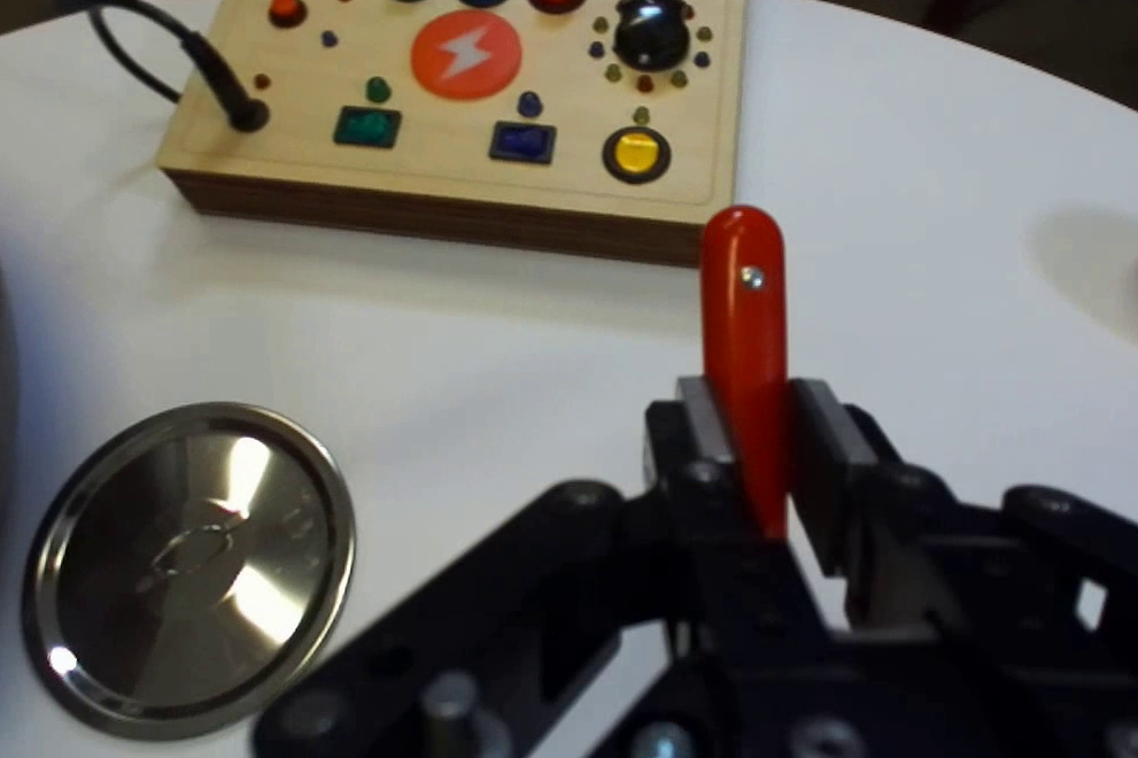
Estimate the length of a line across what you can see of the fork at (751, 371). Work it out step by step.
True size ≈ 1.6 cm
Edge pixels: (704, 373), (787, 371)
Apparent size = sqrt((787 - 704)^2 + (373 - 371)^2) = 83 px
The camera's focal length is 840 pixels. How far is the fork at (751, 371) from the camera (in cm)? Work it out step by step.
Depth = focal length * true size / apparent size = 840 * 1.6 / 83 = 16.2 cm
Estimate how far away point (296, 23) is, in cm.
31.6
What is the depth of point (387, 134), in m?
0.295
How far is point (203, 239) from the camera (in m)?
0.315
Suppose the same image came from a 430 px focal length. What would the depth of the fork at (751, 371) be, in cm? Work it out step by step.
Depth = focal length * true size / apparent size = 430 * 1.6 / 83 = 8.3 cm
